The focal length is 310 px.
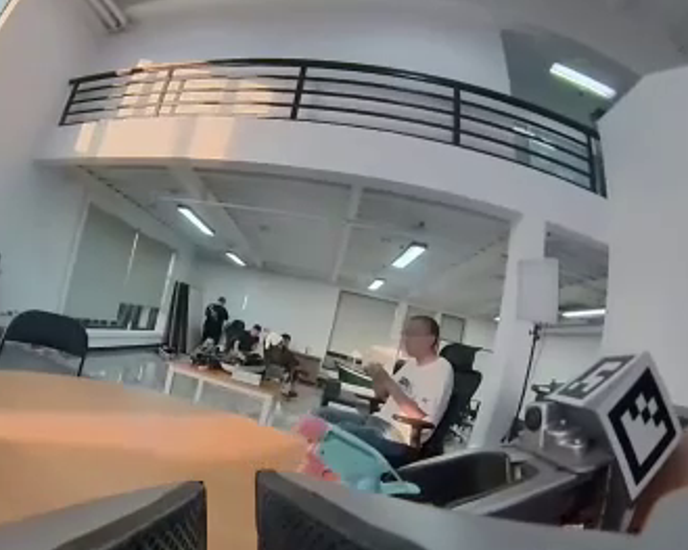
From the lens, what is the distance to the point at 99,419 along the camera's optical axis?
1.296 feet

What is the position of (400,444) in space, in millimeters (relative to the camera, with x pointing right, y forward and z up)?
(320, 1495, -813)

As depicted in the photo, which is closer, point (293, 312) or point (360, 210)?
point (360, 210)

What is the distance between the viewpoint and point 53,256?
302.1cm

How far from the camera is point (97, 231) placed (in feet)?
12.807

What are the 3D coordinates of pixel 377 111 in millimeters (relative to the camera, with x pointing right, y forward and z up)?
(369, 2974, 1498)

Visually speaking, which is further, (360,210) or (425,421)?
(360,210)

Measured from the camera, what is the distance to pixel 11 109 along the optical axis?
206.8 cm

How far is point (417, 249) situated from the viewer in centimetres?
399.6

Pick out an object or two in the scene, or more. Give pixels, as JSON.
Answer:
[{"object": "bottle", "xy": [360, 456]}]

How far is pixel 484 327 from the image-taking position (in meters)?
7.413

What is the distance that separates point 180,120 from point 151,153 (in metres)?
0.425

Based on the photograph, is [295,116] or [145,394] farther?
[295,116]

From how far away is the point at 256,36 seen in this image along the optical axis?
312.0 centimetres

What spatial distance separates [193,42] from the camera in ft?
10.160

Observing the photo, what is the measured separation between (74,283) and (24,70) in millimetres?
2992

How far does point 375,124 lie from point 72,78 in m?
3.765

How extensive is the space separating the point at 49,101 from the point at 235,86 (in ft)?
7.720
